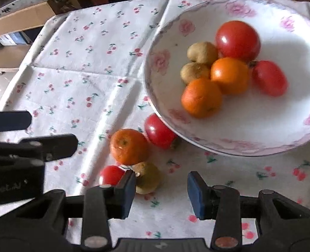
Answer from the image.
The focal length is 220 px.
Which object lies further away from the lens, the white floral plate seen at (x=308, y=126) or the cherry-print cloth seen at (x=87, y=60)?
cherry-print cloth

Which of these is closer to the viewer: the brown fruit seen at (x=148, y=177) or the point at (x=81, y=168)?
brown fruit seen at (x=148, y=177)

Which is nearest the camera out of the small tomato seen at (x=111, y=176) and the point at (x=92, y=101)?
small tomato seen at (x=111, y=176)

In this picture, how far from the camera is the point at (x=278, y=202) in inches? Just the number.
3.0

Find the distance between the point at (x=218, y=17) and the camera. (Unit: inches) Just the number.
8.6

I'd like the distance from the camera to the point at (x=104, y=67). (Unit: inches) Just the number.
10.4

Is it the point at (x=187, y=123) or the point at (x=100, y=14) that's farther from the camera?
point at (x=100, y=14)

